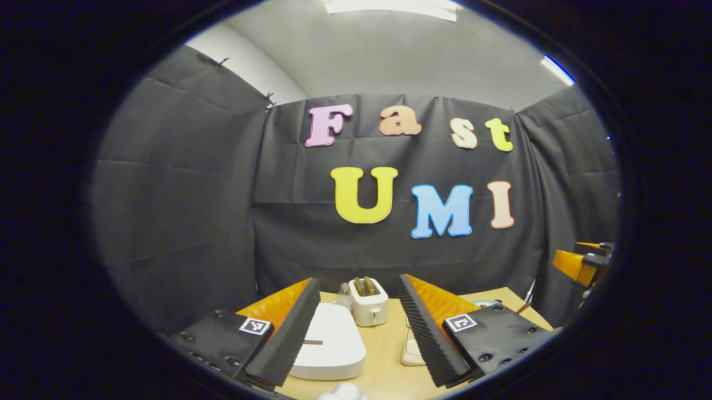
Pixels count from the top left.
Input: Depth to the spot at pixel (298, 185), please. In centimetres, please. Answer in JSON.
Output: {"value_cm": 101.2}
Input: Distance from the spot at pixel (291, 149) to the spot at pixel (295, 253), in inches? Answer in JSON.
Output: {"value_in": 29.1}
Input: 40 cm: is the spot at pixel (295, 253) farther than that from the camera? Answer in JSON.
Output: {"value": true}
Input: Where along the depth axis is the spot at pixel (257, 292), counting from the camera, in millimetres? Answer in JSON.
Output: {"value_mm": 959}
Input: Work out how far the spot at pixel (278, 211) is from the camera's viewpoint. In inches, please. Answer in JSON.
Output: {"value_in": 39.7}
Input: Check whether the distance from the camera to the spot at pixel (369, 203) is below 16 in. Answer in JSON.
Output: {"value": false}
